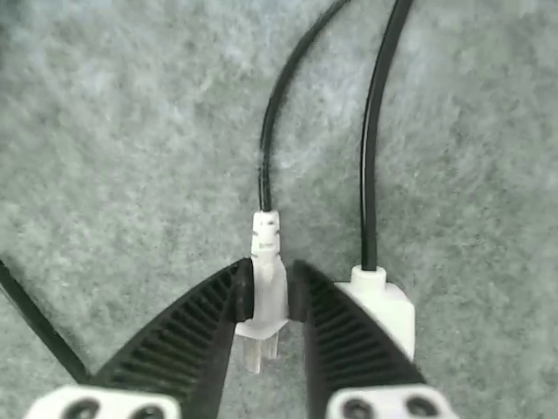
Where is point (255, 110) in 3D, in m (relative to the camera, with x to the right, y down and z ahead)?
(-0.006, -0.031, 0.131)

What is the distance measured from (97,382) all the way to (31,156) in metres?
0.084

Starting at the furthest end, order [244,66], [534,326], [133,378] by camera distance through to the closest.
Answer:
[534,326], [244,66], [133,378]

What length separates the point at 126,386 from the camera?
78 millimetres

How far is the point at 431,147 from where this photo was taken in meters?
0.140

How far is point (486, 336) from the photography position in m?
0.162

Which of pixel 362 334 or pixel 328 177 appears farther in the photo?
pixel 328 177

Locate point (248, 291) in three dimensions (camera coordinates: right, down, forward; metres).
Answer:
(-0.008, 0.026, 0.118)

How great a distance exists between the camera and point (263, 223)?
13.6 cm

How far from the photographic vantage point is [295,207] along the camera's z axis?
141 millimetres

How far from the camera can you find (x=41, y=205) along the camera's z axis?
13.3 cm

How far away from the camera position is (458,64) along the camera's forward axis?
0.134 meters

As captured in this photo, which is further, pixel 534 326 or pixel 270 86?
pixel 534 326

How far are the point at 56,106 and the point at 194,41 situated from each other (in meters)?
0.048

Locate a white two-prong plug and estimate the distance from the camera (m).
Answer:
[267,291], 0.130 m

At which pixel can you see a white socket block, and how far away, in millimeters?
(389, 312), 134 millimeters

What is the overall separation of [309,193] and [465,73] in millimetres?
66

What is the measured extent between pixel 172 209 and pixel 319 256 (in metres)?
0.056

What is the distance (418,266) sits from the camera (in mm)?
151
